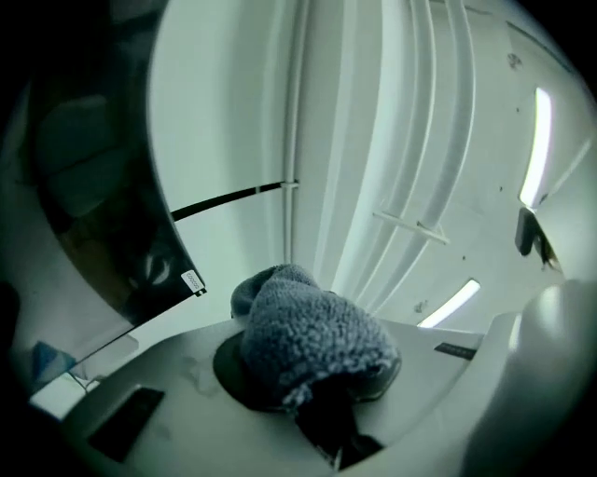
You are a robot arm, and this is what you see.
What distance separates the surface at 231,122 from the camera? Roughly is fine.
about 37 cm
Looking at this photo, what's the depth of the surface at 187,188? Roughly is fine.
about 37 cm
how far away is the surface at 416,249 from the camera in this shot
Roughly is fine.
about 64 cm
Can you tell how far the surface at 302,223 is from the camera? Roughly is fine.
about 80 cm
